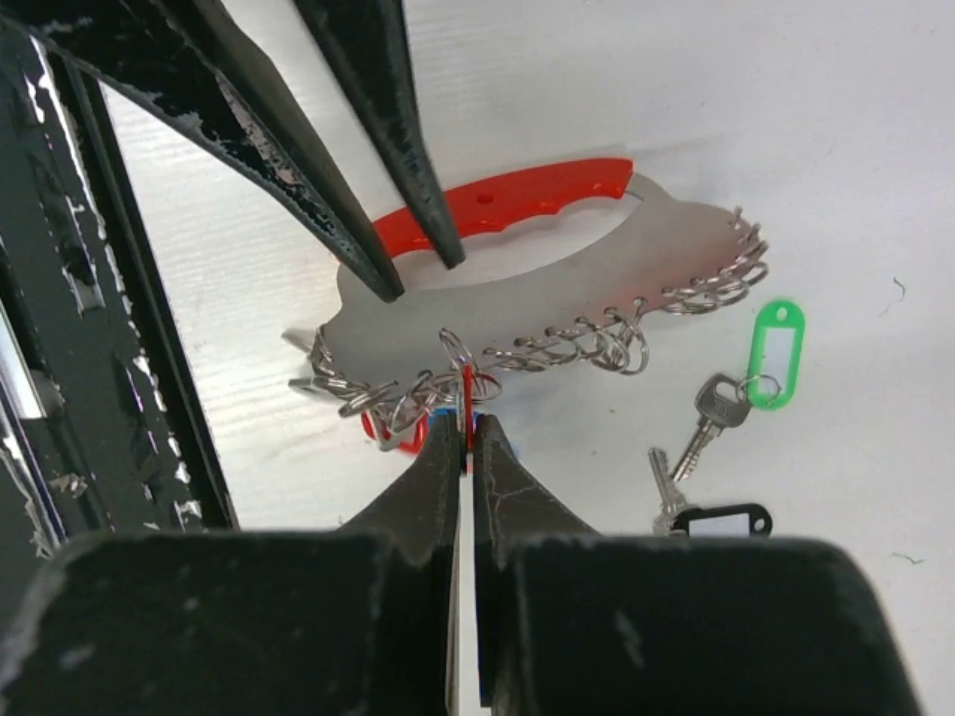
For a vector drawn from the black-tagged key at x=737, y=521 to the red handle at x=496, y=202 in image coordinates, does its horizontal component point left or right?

Left

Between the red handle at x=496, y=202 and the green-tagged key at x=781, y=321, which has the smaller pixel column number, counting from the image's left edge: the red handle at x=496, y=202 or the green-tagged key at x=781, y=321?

The red handle

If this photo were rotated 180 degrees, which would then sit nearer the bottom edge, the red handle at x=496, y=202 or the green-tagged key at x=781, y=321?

The red handle

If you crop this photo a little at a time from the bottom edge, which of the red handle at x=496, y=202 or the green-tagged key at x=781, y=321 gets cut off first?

The green-tagged key

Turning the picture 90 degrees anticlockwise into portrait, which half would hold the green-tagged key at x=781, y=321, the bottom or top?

Top

